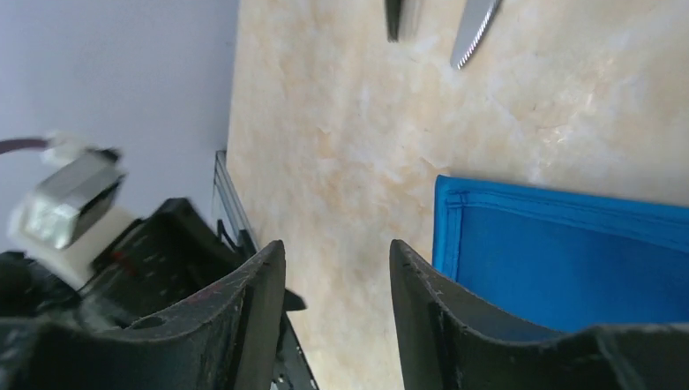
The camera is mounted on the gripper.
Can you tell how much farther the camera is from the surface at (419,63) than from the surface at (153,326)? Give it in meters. Depth difference is 0.170 metres.
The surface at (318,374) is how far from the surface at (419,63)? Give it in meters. About 0.339 metres.
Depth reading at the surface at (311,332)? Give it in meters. I'd say 0.422 metres.
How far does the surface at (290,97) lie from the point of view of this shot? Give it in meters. Estimated at 0.418 metres.
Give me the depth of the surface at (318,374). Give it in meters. Its depth is about 0.416 metres.
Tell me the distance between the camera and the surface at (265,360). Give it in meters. 0.108 metres or so.
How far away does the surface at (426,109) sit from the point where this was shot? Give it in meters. Maybe 0.235 metres.
